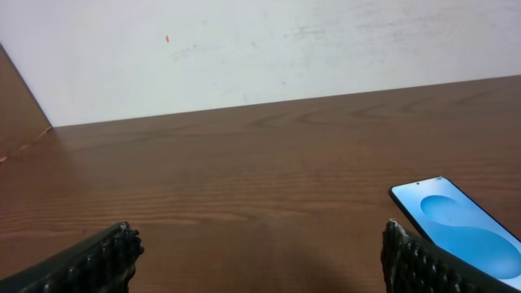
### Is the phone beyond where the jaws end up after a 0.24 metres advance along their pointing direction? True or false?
False.

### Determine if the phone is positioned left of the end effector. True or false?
False.

